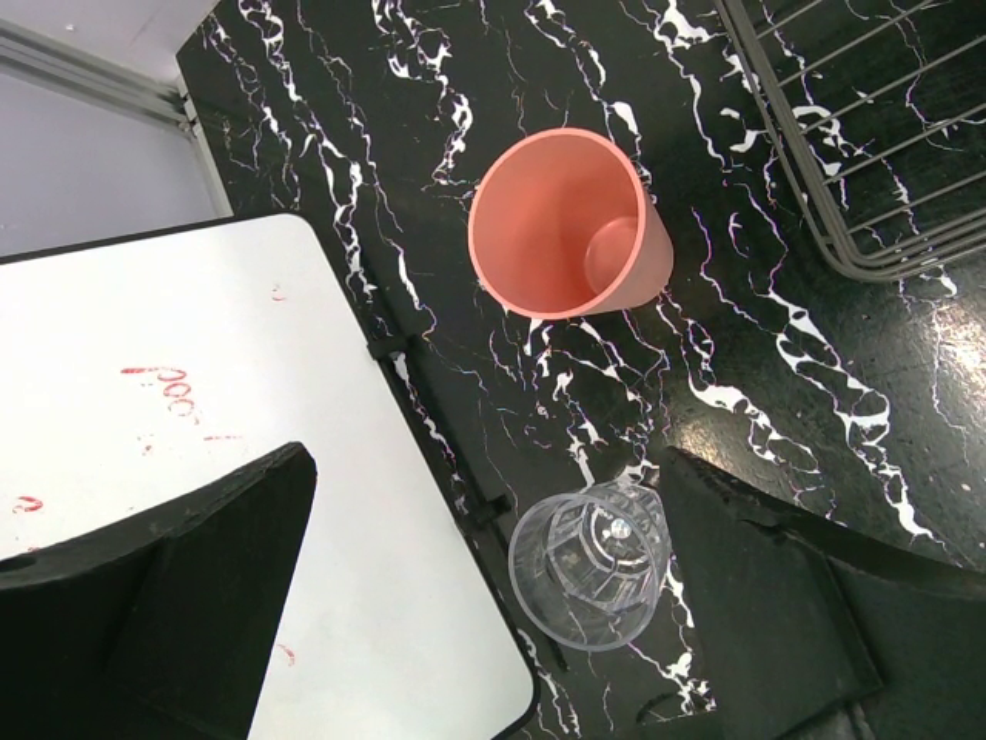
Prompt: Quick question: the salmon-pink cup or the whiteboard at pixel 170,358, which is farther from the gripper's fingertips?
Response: the whiteboard

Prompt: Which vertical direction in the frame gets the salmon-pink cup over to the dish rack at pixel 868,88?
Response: up

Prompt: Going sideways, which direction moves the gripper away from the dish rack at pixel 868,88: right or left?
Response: left

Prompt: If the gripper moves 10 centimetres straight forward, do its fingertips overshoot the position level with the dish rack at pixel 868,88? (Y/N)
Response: N

